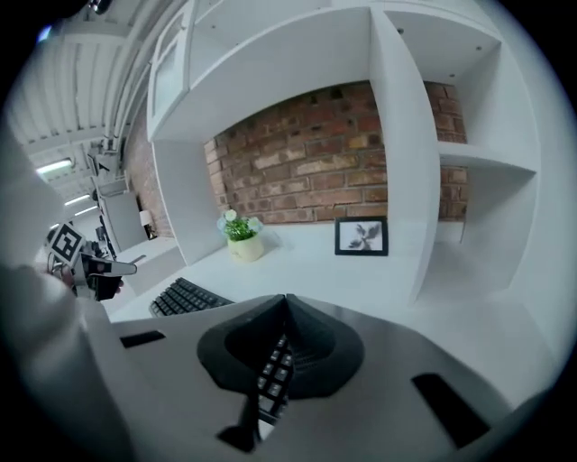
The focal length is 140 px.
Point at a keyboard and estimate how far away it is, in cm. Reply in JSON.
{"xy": [183, 297], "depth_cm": 26.4}
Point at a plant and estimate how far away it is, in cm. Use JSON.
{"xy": [237, 228], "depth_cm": 40.9}
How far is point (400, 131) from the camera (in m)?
0.17
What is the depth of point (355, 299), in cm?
24.3
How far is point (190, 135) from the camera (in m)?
0.40
